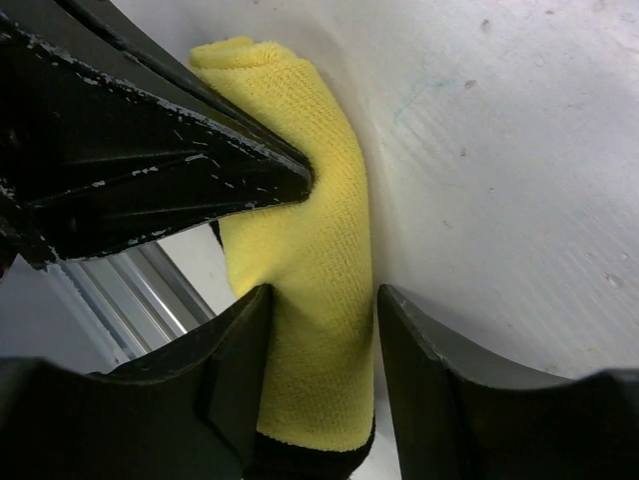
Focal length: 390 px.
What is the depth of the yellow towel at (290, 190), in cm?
13.8
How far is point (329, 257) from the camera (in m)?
0.135
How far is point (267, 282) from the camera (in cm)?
14.5
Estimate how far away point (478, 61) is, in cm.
11.4
